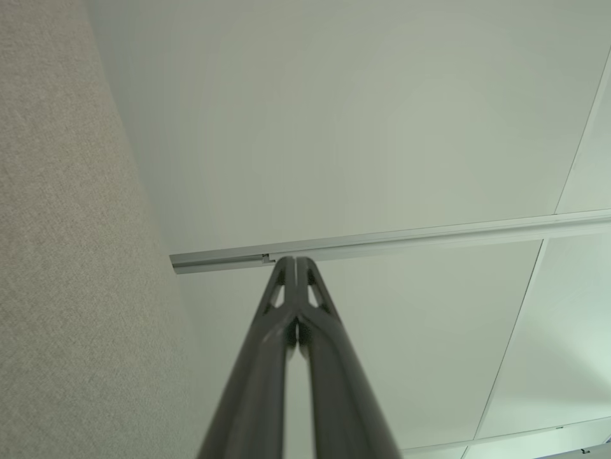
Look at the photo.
1. How much more depth does the spot at column 212, row 294 have than the spot at column 12, row 368? Measure in centimeters. Answer in JSON.
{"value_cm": 65.0}
2. Relative to the camera, is the spot at column 429, row 197 farther off than the spot at column 112, row 138? Answer in JSON.
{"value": true}
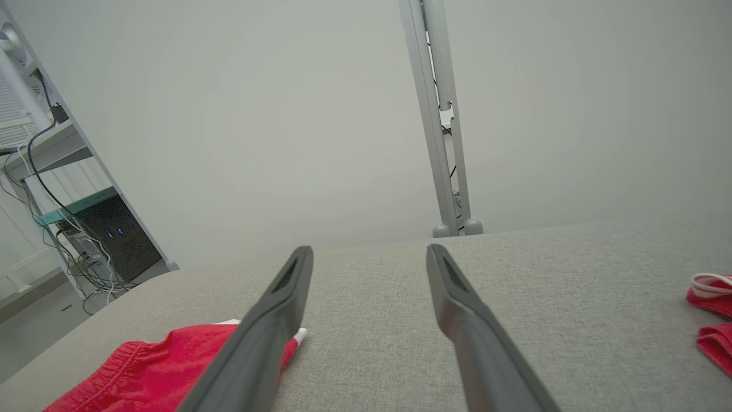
3. How much more depth does the spot at column 229, row 126 have than the spot at column 585, row 371? Measure in centimeters. Answer in JSON.
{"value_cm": 51.5}
4. Relative to the camera, is the spot at column 101, row 119 farther off than the spot at column 161, row 252? Answer in JSON.
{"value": false}
